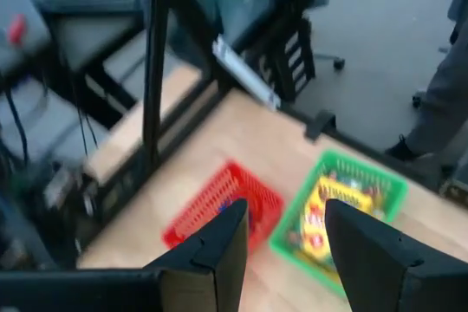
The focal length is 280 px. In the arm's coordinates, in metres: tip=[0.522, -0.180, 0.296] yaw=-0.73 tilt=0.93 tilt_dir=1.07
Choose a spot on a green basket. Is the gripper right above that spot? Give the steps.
Green basket: pixel (377, 177)
Where the gripper would land: (341, 290)
Gap right in the picture ~ 0.065 m
Gap up in the picture ~ 0.121 m
Picture right, in the arm's axes = (cos(yaw), sin(yaw)) = (cos(-0.73), sin(-0.73)) = (0.745, -0.667)
Picture up, in the arm's axes = (-sin(yaw), cos(yaw)) = (0.667, 0.745)
Move = gap right * picture right + gap up * picture up = 0.065 * (0.745, -0.667) + 0.121 * (0.667, 0.745) = (0.129, 0.047) m
Goal = tip + move = (0.522, -0.180) + (0.129, 0.047) = (0.651, -0.133) m
Length of the move = sqrt(0.129**2 + 0.047**2) = 0.137 m
Lined up (within 0.02 m)? 0.137 >= 0.02, so no
